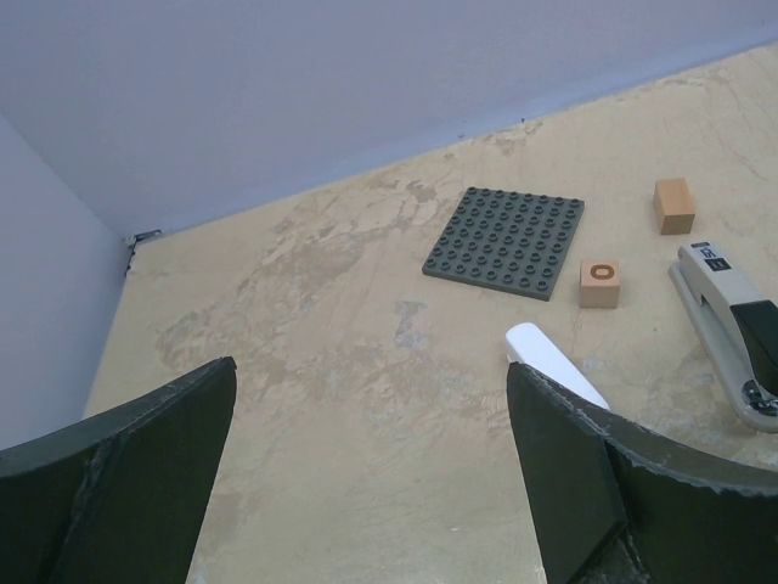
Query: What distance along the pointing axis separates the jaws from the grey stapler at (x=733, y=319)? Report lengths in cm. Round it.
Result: approx. 12 cm
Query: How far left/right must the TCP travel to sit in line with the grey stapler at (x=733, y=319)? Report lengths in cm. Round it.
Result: 24 cm to the right
